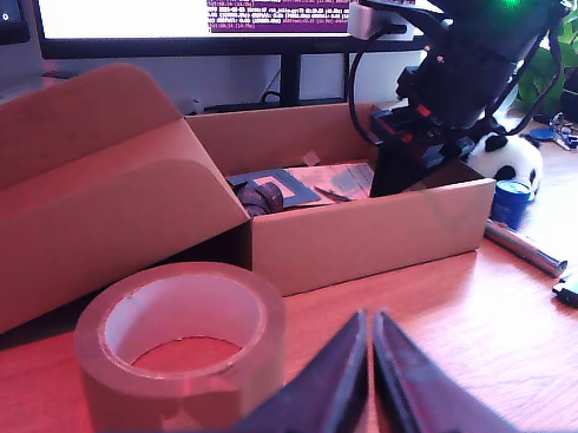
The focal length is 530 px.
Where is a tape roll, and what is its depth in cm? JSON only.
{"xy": [169, 302], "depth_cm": 31.7}
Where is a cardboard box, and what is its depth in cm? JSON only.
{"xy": [152, 187], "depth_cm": 30.7}
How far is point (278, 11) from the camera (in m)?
0.556
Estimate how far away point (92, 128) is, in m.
0.462
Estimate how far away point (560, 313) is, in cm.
39.4
